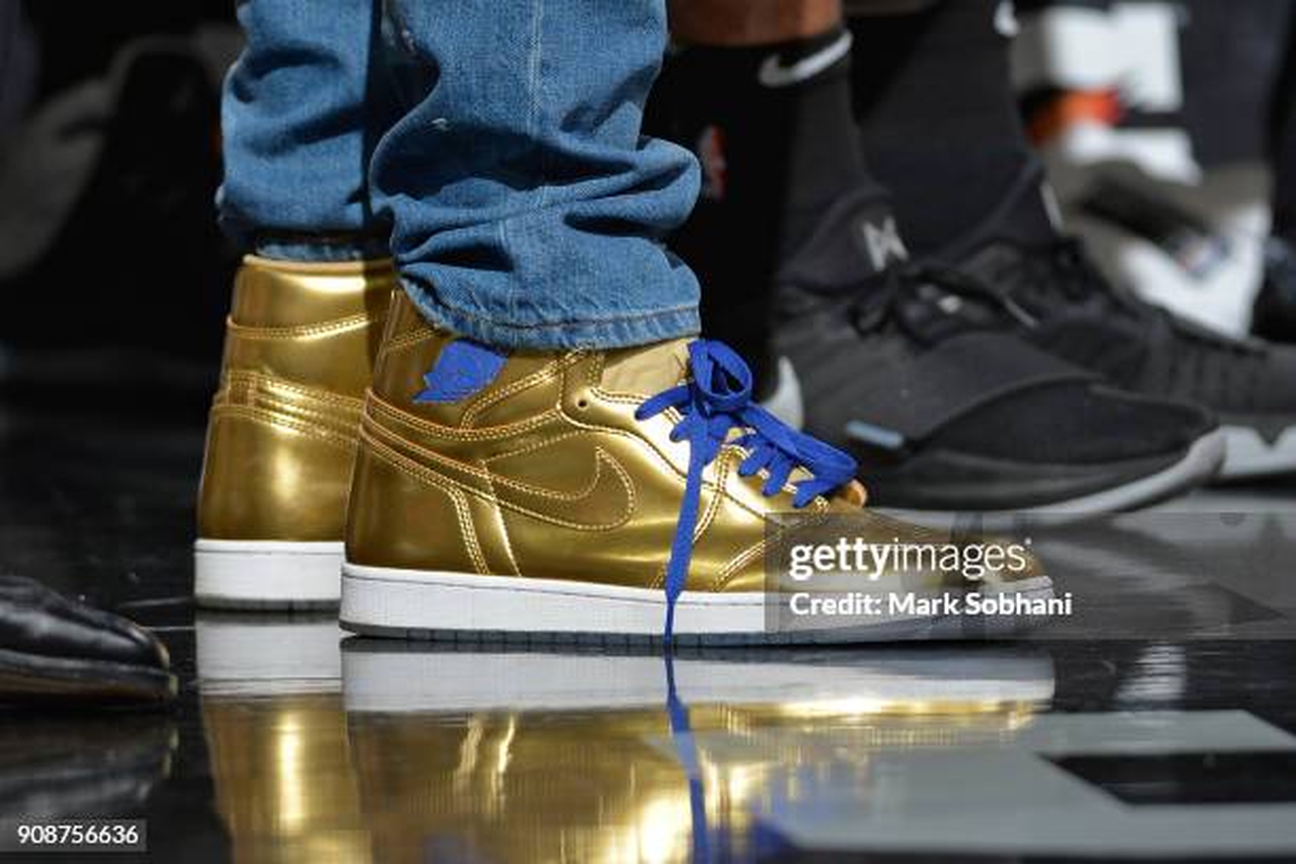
distance camera the blue shoelace
[m] Tell me briefly.
Roughly 1.43 meters.
what depth is the metallic gold leather upper at (x=558, y=475) at
[m] Tell me briefly.
It's about 1.42 meters away.
Checking: how far is the spot at pixel (x=1136, y=723) from my camera right now in m? Tell me briefly.
The depth is 1.26 meters.
